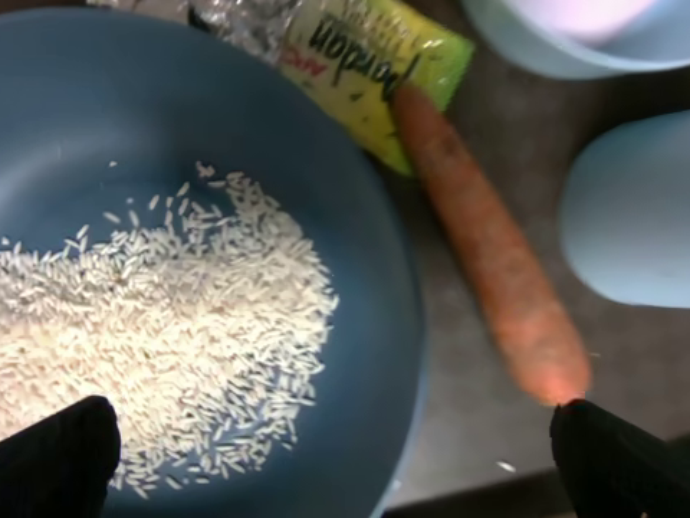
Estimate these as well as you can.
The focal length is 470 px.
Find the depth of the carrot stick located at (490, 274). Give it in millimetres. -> 168 mm
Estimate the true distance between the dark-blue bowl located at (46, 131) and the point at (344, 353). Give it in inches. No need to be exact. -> 5 in
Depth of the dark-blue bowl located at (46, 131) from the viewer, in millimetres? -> 163 mm
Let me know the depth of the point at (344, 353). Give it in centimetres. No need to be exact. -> 18 cm
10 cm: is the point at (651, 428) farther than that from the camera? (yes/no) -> yes
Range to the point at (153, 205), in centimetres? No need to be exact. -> 18 cm
